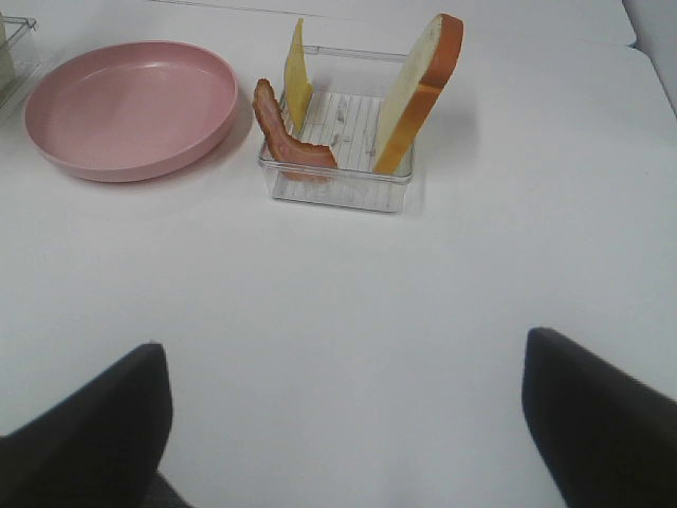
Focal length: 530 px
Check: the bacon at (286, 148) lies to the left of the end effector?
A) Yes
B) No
A

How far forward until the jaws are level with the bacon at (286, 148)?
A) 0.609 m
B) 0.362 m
B

